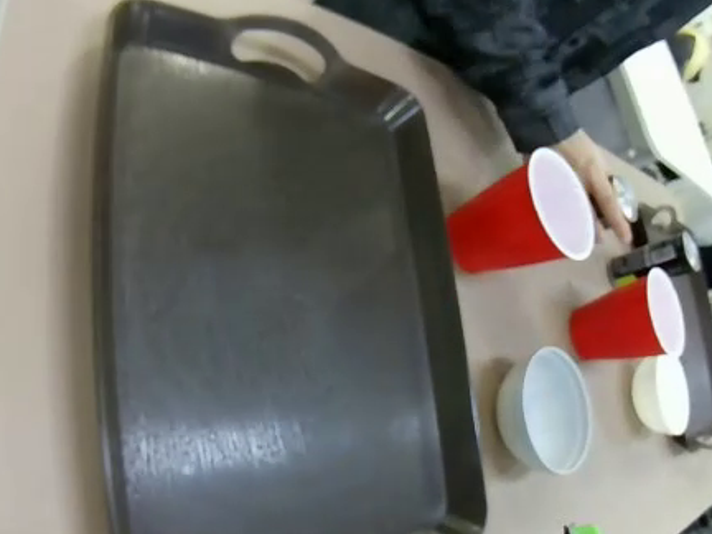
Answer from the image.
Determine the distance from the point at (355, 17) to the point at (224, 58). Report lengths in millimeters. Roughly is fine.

267 millimeters

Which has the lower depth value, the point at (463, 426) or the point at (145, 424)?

the point at (145, 424)

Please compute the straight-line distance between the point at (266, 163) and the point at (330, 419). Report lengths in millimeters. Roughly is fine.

187 millimeters

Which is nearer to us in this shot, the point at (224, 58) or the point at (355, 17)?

the point at (224, 58)

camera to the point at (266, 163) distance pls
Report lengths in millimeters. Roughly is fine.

426 millimeters

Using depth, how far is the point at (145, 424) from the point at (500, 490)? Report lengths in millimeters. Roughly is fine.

316 millimeters

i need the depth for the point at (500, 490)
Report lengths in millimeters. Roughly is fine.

483 millimeters

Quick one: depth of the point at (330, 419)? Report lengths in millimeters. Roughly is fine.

397 millimeters

